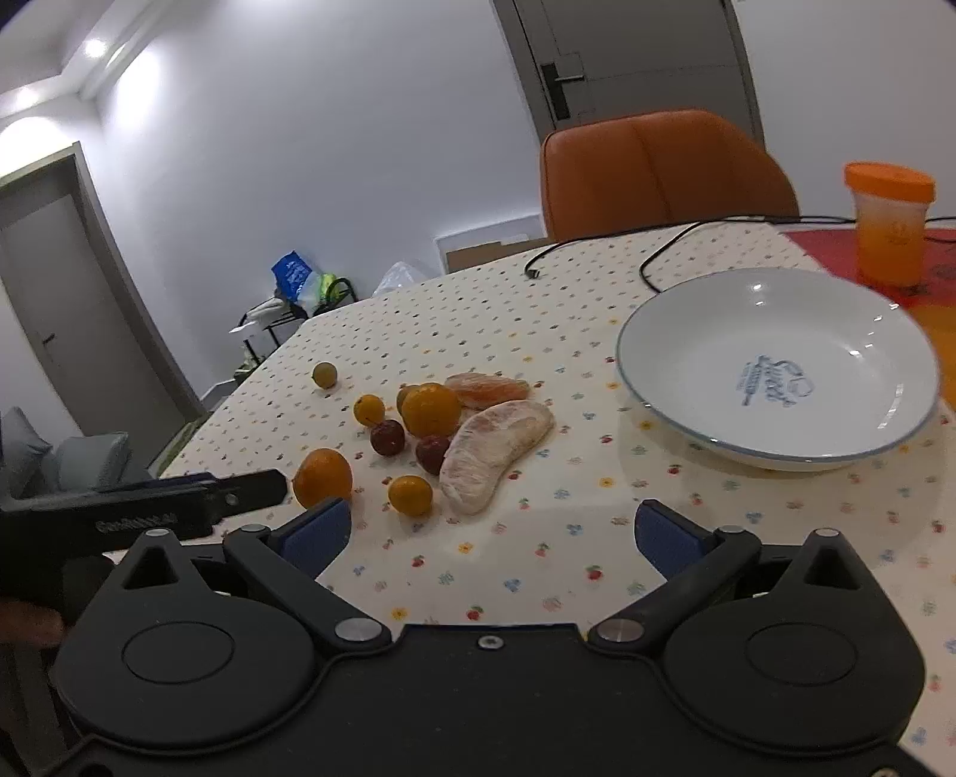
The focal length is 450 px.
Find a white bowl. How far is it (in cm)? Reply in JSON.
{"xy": [798, 370], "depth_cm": 23.6}
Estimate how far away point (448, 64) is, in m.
1.35
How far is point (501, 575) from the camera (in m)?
0.20
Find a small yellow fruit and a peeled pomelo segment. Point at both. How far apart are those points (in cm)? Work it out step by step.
Small yellow fruit: at (410, 495), depth ≈ 24.1 cm
Peeled pomelo segment: at (499, 435), depth ≈ 26.4 cm
Gap across the image ≈ 5.9 cm
Depth gap = 26.4 - 24.1 = 2.3 cm
Distance = sqrt(gap across the image^2 + depth gap^2) = sqrt(5.9^2 + 2.3^2) = 6.3 cm
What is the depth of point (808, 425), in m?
0.20
